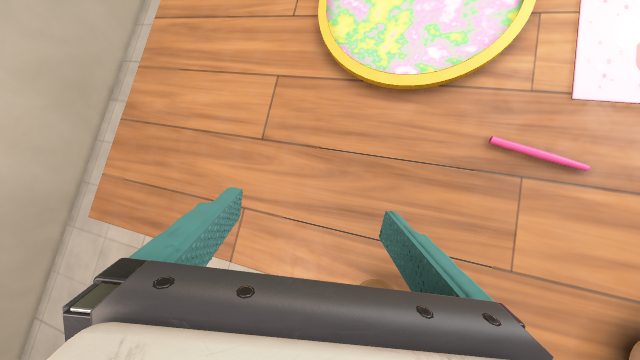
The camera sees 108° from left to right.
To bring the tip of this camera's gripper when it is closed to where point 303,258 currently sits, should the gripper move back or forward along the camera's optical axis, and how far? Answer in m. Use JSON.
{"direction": "forward", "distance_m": 0.227}

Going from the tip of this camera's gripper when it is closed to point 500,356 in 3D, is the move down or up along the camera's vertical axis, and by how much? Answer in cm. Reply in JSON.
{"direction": "down", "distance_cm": 1.7}

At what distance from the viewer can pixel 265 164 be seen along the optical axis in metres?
0.460

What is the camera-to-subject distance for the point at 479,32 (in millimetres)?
392

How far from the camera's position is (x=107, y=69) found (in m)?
1.630

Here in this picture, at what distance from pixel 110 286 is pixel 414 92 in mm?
453

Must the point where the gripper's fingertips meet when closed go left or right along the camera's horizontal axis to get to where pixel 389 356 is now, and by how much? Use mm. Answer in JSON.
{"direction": "right", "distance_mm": 20}

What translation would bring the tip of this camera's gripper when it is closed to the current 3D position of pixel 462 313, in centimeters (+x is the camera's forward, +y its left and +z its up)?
(-11.5, -4.7, -1.3)

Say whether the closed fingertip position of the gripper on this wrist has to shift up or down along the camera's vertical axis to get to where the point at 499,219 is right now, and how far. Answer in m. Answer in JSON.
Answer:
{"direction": "down", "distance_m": 0.032}

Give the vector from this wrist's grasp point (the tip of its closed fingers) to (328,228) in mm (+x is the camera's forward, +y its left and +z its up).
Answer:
(225, -20, -58)

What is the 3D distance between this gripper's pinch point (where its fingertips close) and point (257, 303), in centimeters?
12.5

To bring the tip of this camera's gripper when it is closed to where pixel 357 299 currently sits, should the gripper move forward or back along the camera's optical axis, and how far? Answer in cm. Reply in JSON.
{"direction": "back", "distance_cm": 11.7}

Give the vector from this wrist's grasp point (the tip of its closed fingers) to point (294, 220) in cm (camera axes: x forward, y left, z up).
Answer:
(24.2, 4.1, -4.7)

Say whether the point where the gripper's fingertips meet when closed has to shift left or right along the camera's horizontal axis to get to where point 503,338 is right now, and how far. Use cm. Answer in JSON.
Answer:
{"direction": "right", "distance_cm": 5.4}

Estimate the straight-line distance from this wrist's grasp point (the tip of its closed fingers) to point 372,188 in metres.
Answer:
0.239

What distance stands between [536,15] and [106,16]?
7.537 feet

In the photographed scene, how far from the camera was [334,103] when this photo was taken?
0.447 m

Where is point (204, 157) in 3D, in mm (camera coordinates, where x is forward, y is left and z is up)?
(497, 245, 48)

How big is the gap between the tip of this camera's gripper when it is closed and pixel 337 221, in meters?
0.231

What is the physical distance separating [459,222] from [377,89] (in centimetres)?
26.5
